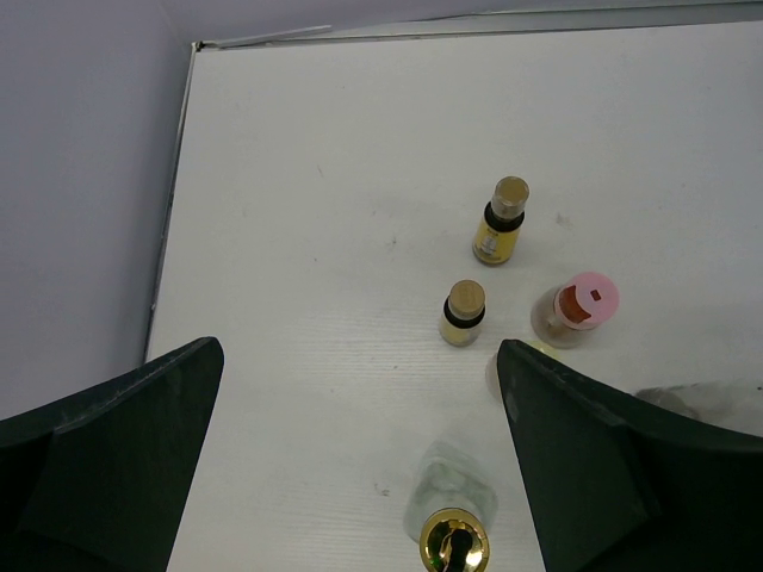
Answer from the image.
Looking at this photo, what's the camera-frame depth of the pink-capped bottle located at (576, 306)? Somewhere near 40.1 cm.
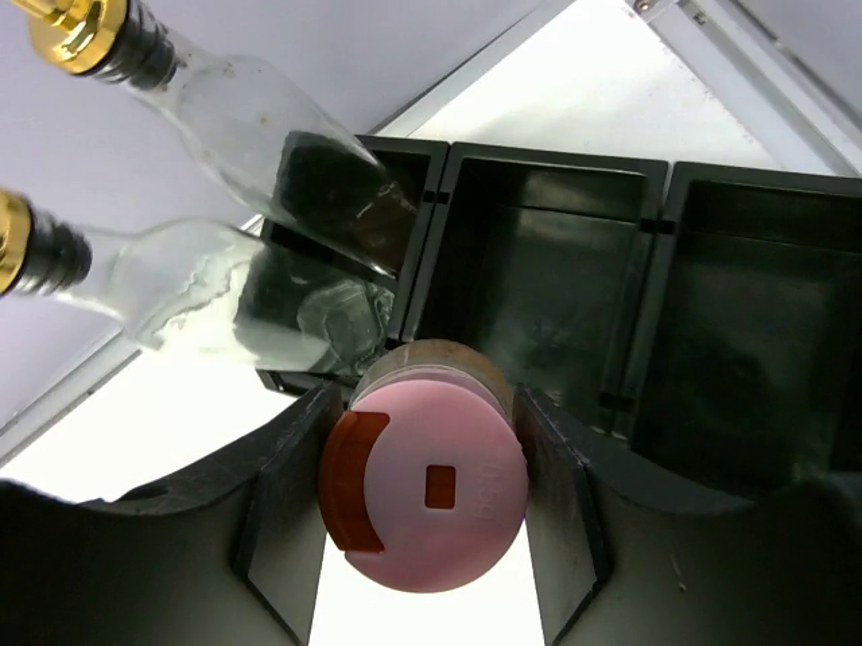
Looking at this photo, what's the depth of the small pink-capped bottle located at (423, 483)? Somewhere near 11.1 cm.
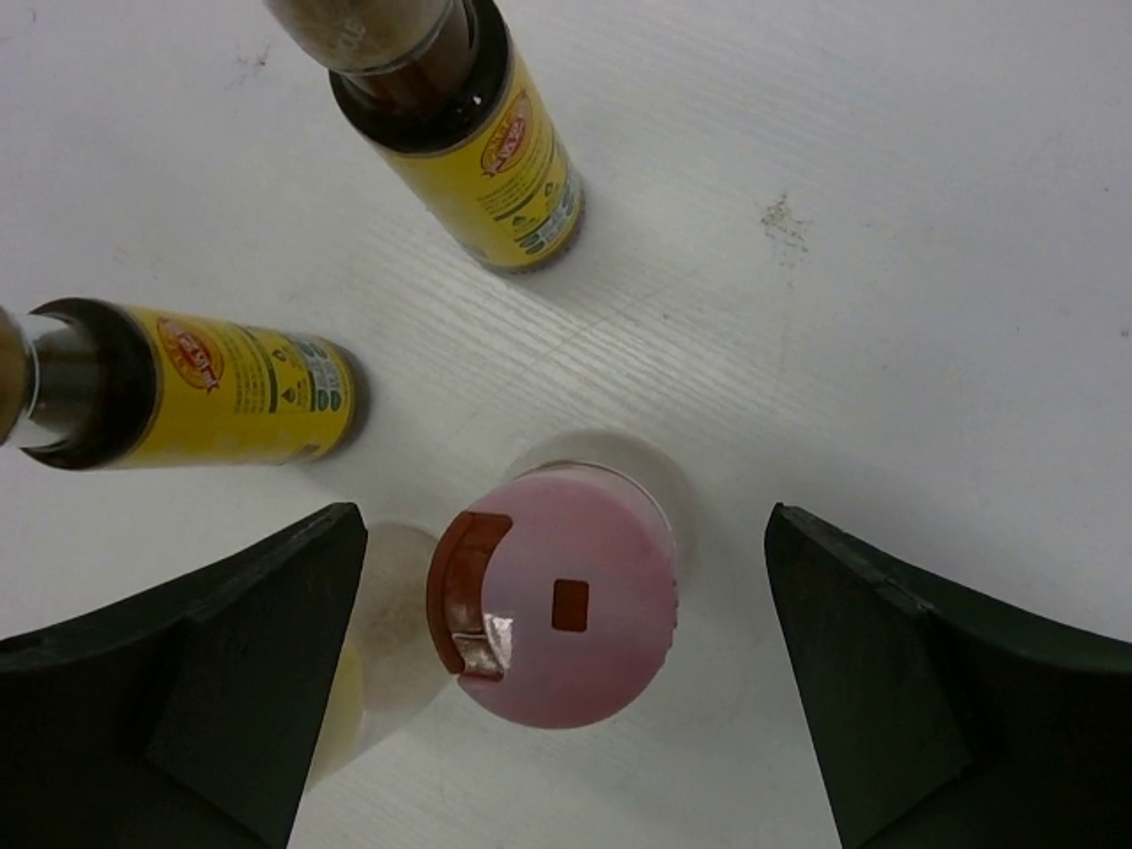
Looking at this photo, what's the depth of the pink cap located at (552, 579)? Somewhere near 12.6 cm.
